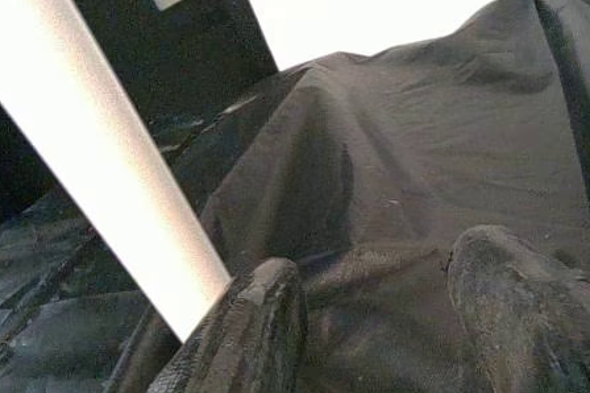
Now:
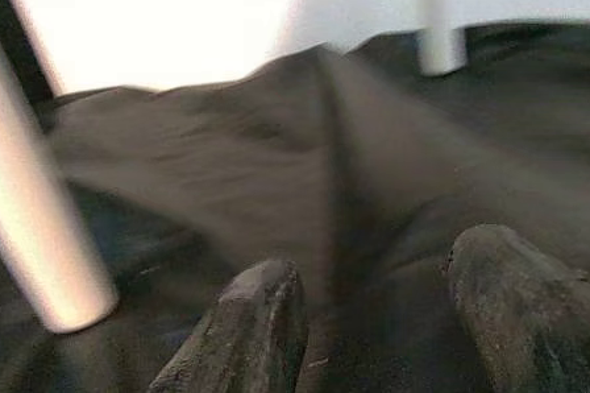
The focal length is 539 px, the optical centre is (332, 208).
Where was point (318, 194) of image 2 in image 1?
[560, 125]
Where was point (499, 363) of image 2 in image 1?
on the gripper
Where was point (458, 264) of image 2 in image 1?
on the gripper
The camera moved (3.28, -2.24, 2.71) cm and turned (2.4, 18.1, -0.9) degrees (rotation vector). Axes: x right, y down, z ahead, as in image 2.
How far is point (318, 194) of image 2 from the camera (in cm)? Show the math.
In image 1: (560, 125)
Lens distortion: small
With the camera's turn undone = (560, 125) rotated by (-2.4, -18.1, 0.9) degrees = (378, 156)
Shift in x = 378 - 318 = 60 px
Pixels from centre = 378 - 332 = 46 px
Depth = (focal length · move right - pixels from centre · move ahead) / shift = (539 · 3.28 - 46 · 2.71) / 60 = (1767.92 - 124.66) / 60 = 1643.26 / 60 = 27.4 cm
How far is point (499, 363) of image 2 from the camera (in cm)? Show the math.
In image 1: it moves with the camera, so can't triangulate
Estimated depth ≈ 8.6 cm
